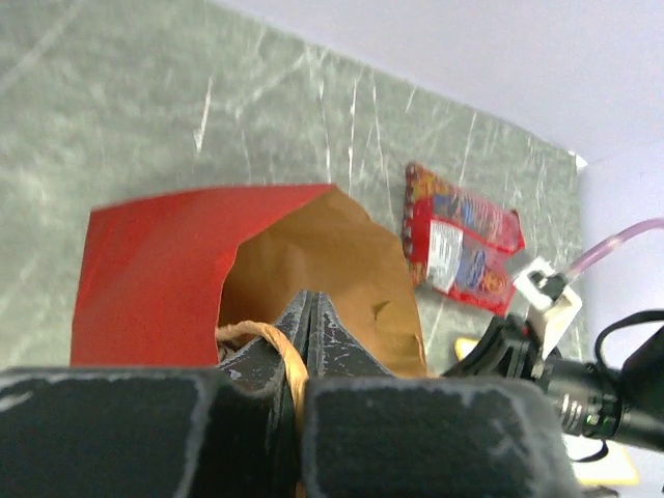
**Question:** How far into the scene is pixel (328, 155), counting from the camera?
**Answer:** As far as I can tell, pixel (328, 155) is 24.1 in from the camera.

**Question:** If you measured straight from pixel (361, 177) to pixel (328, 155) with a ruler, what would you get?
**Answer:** The segment joining pixel (361, 177) and pixel (328, 155) has a length of 2.5 in.

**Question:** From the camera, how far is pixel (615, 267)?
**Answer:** The depth at pixel (615, 267) is 34.2 in.

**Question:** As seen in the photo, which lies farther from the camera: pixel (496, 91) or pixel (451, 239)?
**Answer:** Comparing how far pixel (496, 91) and pixel (451, 239) are from the camera, the farther is pixel (496, 91).

